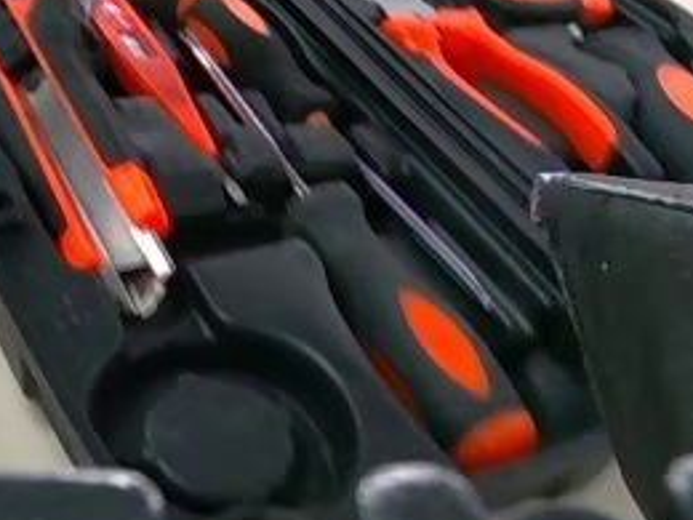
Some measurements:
The surface at (110, 350) nearer to the lens than the surface at (635, 470)?
no
Quick one: depth of the surface at (355, 140)? Answer in a sentence.
The z-distance from the camera to the surface at (355, 140) is 329 mm.
Tell me the distance from the viewpoint to the surface at (259, 297). Answer in a sentence.
From the lens, the surface at (259, 297) is about 265 mm away.
what is distance of the surface at (41, 246) to the camera
Answer in a sentence.
In camera coordinates, the surface at (41, 246) has a depth of 263 mm.
Please report the distance between the lens and the surface at (571, 233). Answer in a sentence.
The z-distance from the camera to the surface at (571, 233) is 100 mm.
How far is the surface at (179, 324) from me, looking through this camera? Answer in a sentence.
The distance between the lens and the surface at (179, 324) is 259 mm.
